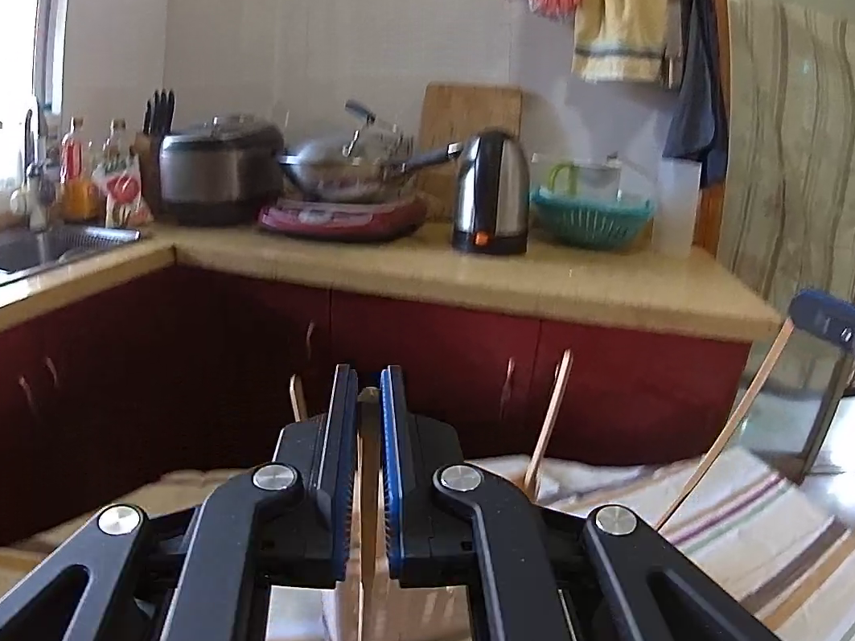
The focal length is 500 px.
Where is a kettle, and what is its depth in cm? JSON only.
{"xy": [491, 199], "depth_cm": 87.3}
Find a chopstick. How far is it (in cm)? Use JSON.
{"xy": [711, 457], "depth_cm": 19.4}
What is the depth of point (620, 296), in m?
0.698
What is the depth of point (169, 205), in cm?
109.3
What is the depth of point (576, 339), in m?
0.725
